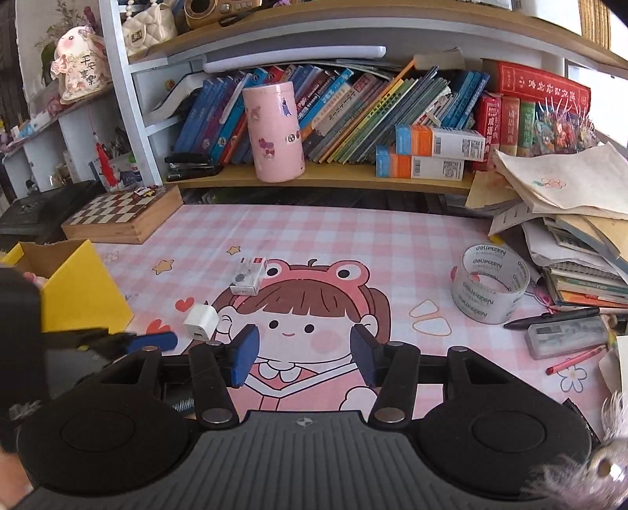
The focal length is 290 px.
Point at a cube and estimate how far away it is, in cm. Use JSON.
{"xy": [201, 324], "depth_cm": 26.6}
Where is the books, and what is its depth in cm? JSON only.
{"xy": [377, 118], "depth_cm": 43.1}
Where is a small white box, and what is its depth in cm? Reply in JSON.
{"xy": [248, 275], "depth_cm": 32.7}
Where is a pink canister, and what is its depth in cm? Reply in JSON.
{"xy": [275, 132], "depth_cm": 41.4}
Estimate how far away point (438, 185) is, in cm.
40.6
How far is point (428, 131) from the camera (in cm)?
37.5
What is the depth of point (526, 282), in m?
0.224
